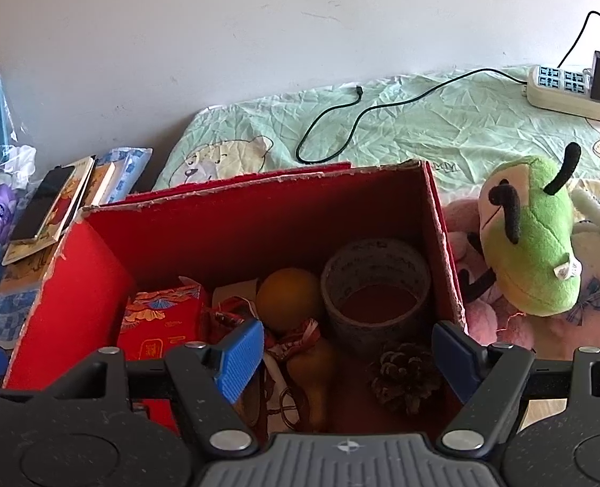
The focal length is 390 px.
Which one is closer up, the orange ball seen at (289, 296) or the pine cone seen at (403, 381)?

The pine cone.

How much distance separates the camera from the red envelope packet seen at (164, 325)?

0.278 m.

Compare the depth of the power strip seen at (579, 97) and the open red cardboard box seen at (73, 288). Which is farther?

The power strip.

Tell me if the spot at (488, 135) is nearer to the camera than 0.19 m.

Nope.

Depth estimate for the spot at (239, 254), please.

0.293 m.

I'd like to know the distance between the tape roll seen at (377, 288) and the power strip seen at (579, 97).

0.366 m.

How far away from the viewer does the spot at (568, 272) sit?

0.166 m.

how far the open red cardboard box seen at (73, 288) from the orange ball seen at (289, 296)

0.162 m.

